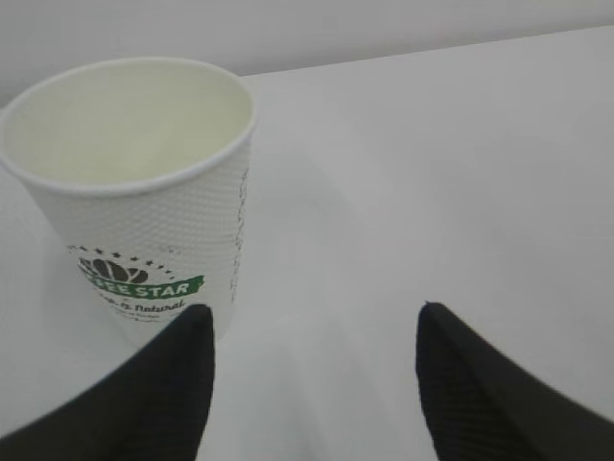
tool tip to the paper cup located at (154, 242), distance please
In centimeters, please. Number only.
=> 8.0
